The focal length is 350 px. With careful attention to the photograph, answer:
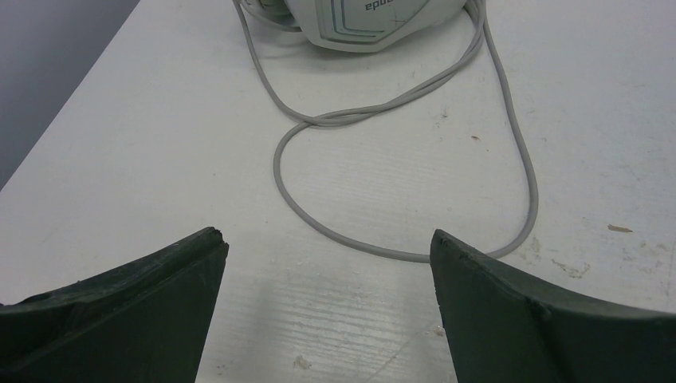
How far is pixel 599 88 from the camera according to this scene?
0.817ft

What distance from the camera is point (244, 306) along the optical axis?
0.617 ft

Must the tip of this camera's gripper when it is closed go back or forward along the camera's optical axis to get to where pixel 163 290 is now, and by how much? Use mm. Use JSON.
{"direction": "back", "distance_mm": 52}

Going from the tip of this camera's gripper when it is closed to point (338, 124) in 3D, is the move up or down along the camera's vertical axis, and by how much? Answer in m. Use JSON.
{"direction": "up", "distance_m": 0.067}

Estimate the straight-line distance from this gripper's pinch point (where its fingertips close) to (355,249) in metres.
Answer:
0.056

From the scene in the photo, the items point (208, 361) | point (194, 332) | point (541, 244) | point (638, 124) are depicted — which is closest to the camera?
point (194, 332)

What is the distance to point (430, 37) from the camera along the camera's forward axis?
28.1 centimetres

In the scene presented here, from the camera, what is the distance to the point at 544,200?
209mm

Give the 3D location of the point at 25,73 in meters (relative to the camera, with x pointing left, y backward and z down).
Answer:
(0.245, -0.269, -0.096)

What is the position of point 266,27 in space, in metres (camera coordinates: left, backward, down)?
(0.060, -0.298, -0.146)

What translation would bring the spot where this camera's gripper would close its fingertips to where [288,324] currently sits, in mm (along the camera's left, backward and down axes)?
(20, -33, 51)

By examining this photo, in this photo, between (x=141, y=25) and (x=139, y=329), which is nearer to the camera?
(x=139, y=329)

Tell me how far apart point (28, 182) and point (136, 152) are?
0.075 meters

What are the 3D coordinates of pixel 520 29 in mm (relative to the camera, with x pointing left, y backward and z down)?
(-153, -283, -137)

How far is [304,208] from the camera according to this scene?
0.704 ft

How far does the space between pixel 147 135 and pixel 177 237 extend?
0.089 meters

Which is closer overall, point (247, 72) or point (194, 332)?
point (194, 332)

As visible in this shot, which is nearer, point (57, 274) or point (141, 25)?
point (57, 274)

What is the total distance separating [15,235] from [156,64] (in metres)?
0.161

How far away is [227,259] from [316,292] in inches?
2.19

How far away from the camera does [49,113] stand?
0.283 metres

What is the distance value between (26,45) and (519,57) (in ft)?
1.269

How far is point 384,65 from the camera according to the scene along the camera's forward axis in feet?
0.882

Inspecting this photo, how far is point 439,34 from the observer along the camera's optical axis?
282 millimetres

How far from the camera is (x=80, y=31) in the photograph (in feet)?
1.004

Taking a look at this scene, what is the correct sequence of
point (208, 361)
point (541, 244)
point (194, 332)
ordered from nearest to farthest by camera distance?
point (194, 332) → point (208, 361) → point (541, 244)

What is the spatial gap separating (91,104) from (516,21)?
353 mm
